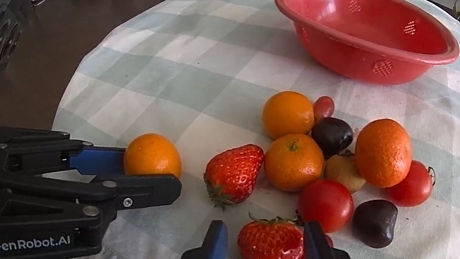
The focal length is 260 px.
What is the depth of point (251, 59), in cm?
25.9
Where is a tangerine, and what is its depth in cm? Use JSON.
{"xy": [383, 143], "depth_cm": 13.3}
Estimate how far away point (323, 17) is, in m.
0.288
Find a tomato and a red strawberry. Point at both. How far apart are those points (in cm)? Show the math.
Tomato: pixel (326, 201), depth ≈ 14.3 cm
Red strawberry: pixel (271, 245), depth ≈ 12.5 cm
Offset across the image ≈ 3.7 cm
Depth offset = 14.3 − 12.5 = 1.8 cm
Total distance = √(offset across the image² + depth offset²) = √(3.7² + 1.8²) = 4.1 cm
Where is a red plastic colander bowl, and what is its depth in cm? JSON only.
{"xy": [369, 35], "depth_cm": 28.7}
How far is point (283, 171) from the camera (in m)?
0.156
